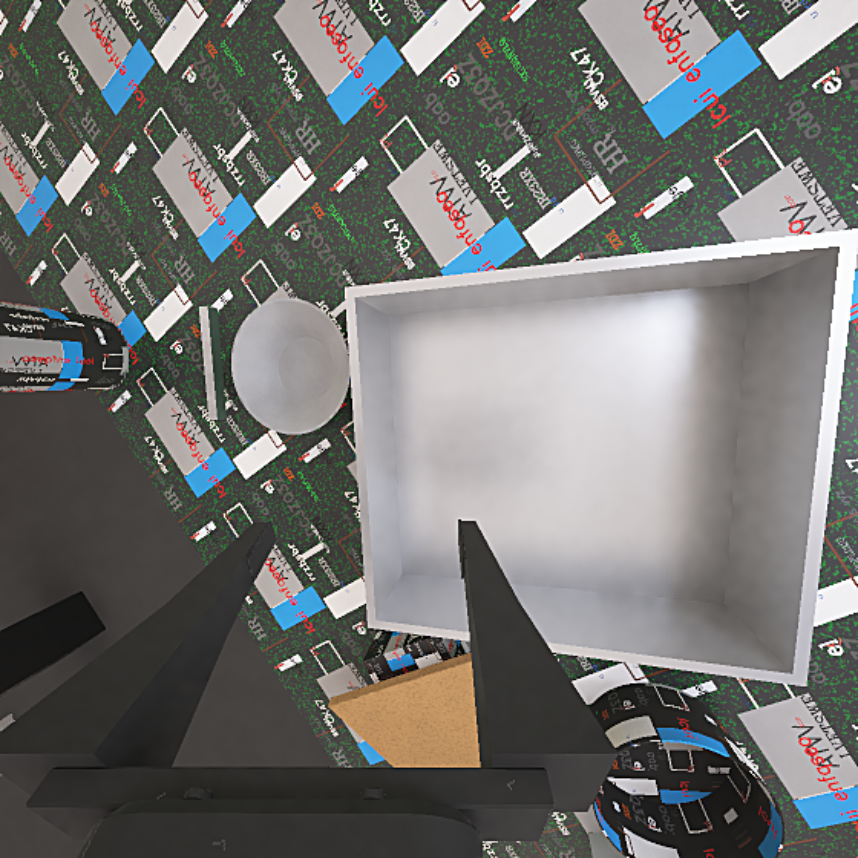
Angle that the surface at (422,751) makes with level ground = 17°
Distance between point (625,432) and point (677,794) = 30.3 centimeters
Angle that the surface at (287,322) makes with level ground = 45°
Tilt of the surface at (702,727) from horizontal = 86°
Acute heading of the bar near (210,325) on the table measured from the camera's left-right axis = 90°
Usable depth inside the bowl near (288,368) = 2.5 centimeters
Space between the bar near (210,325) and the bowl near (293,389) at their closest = 4.5 centimeters
